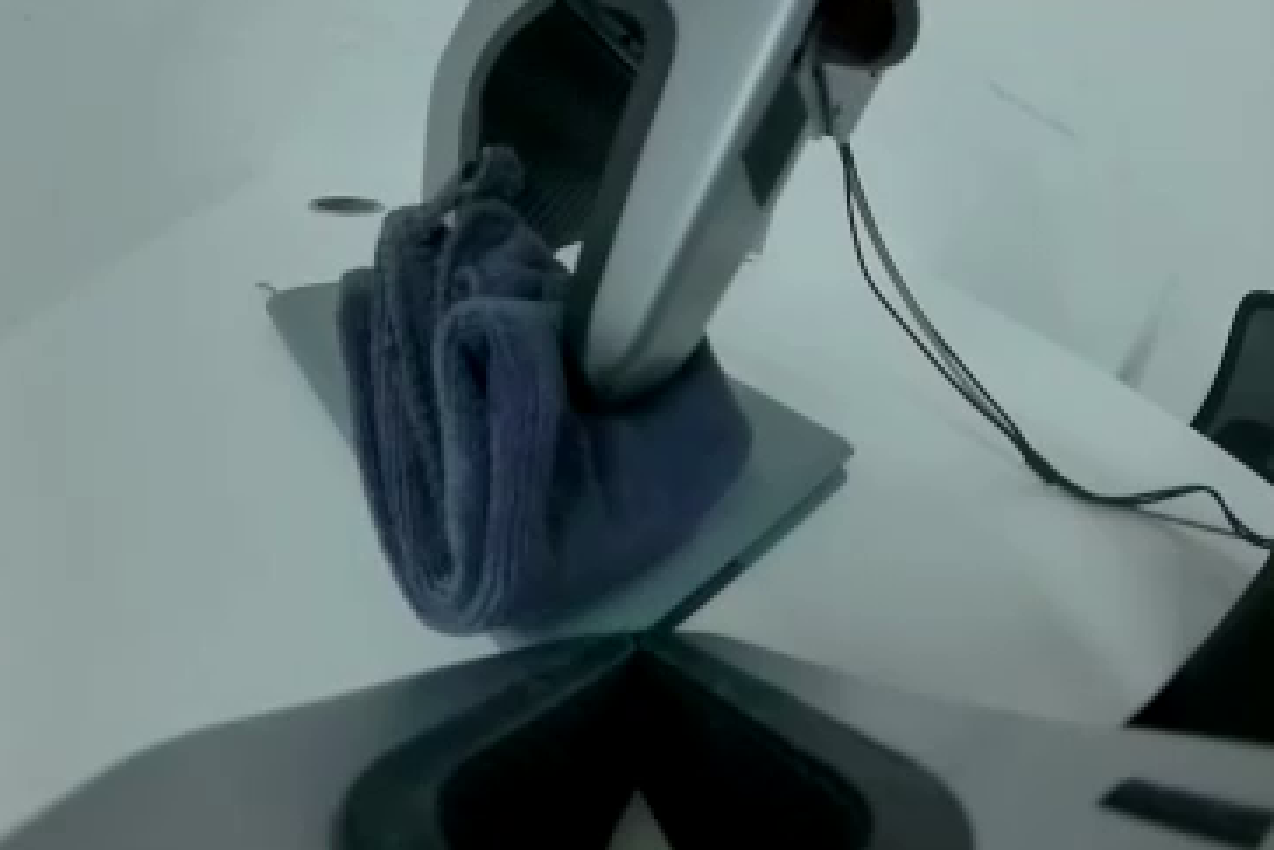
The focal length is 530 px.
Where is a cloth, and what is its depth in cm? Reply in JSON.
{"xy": [523, 498], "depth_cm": 8.6}
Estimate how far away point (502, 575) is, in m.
0.083
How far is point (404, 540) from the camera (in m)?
0.092
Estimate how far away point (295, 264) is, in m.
0.285
